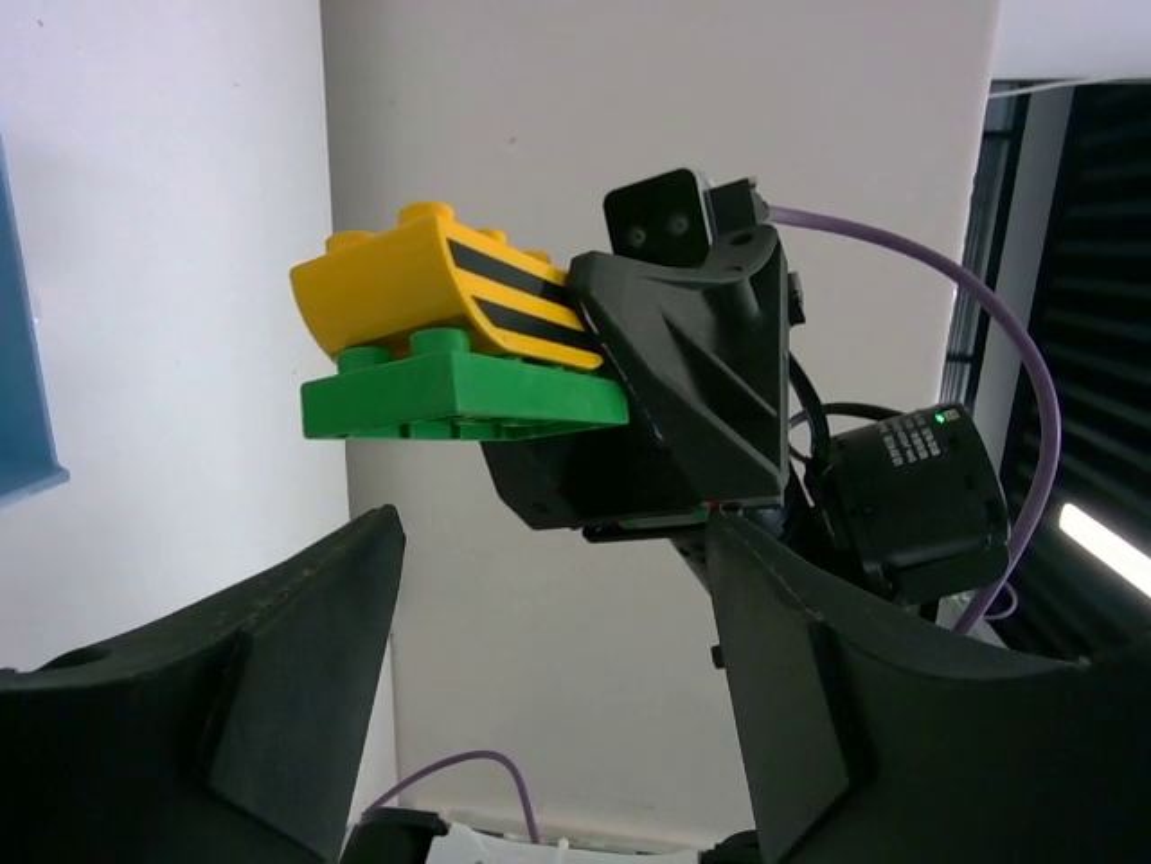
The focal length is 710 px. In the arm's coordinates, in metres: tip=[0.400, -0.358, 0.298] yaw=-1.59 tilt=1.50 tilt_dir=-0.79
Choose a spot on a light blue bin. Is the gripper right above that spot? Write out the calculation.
Light blue bin: pixel (29, 468)
Where the gripper would land: left of the image
Gap right in the image ≈ 0.097 m
Gap up in the image ≈ -0.002 m
Image right, in the arm's axes = (cos(yaw), sin(yaw)) = (cos(-1.59), sin(-1.59)) = (-0.019, -1.000)
Image up, in the arm's axes = (-sin(yaw), cos(yaw)) = (1.000, -0.019)
Move = gap right × image right + gap up × image up = 0.097 × (-0.019, -1.000) + (-0.002) × (1.000, -0.019) = (-0.004, -0.097) m
New position = tip + move = (0.400, -0.358) + (-0.004, -0.097) = (0.396, -0.455) m
Length of the move = √((-0.004)² + (-0.097)²) = 0.097 m
Lined up (within 0.02 m)? 0.097 ≥ 0.02, so no
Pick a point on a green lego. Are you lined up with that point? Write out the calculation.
Green lego: pixel (450, 391)
Where the gripper would land: left of the image
Gap right in the image ≈ -0.046 m (measured parallel to the ground, though from here the point appears right of the landing spot)
Gap up in the image ≈ 0.028 m
Image right, in the arm's axes = (cos(yaw), sin(yaw)) = (cos(-1.59), sin(-1.59)) = (-0.019, -1.000)
Image up, in the arm's axes = (-sin(yaw), cos(yaw)) = (1.000, -0.019)
Move = gap right × image right + gap up × image up = -0.046 × (-0.019, -1.000) + 0.028 × (1.000, -0.019) = (0.029, 0.045) m
New position = tip + move = (0.400, -0.358) + (0.029, 0.045) = (0.429, -0.313) m
Length of the move = √(0.029² + 0.045²) = 0.054 m
Lined up (within 0.02 m)? 0.054 ≥ 0.02, so no
